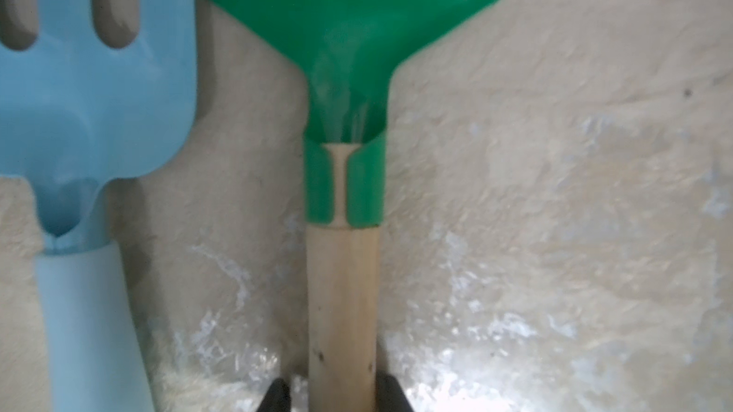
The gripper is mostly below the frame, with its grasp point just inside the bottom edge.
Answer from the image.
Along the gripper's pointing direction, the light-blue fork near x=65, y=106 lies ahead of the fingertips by 2.1 centimetres.
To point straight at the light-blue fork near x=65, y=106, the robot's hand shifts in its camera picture up.
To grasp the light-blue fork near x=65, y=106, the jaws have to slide left.
